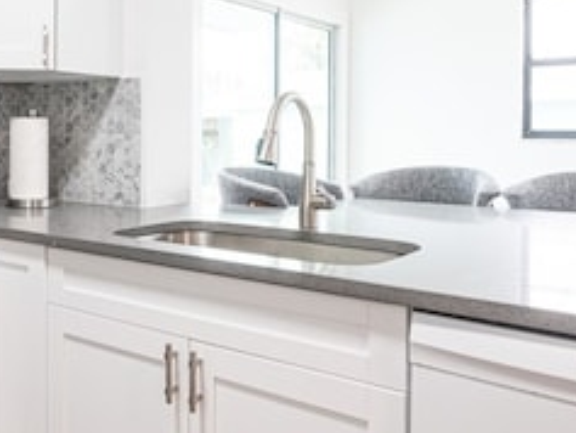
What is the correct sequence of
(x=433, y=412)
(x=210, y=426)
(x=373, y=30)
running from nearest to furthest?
(x=433, y=412), (x=210, y=426), (x=373, y=30)

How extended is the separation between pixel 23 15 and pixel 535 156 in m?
4.18

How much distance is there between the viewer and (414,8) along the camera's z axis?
561 cm

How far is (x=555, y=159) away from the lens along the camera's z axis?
17.3 ft

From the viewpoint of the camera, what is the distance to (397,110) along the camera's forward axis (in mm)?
5789

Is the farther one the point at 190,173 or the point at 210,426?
the point at 190,173

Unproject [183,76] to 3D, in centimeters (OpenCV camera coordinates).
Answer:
(-40, -53, 249)

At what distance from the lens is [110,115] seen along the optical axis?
7.90 feet

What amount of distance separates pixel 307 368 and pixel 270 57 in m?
3.81

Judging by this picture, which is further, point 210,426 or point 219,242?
point 219,242

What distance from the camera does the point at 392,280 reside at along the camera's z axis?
1327mm

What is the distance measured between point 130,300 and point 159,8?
3.86 feet

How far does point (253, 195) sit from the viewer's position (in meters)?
2.54

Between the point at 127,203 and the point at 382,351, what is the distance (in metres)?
1.33

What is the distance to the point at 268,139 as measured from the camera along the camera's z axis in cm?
198

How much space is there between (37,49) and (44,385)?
3.36 feet

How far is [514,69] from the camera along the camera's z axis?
534 centimetres

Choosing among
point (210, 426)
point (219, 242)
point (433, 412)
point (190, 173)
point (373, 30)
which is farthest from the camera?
point (373, 30)

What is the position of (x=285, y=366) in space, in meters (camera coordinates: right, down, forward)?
(-0.02, 0.29, 1.43)

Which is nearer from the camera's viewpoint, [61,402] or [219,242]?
[61,402]

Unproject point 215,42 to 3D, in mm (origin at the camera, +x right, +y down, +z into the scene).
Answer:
(-479, -1129, 4299)

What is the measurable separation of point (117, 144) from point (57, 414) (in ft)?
3.29

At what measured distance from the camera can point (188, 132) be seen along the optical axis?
2.53 m
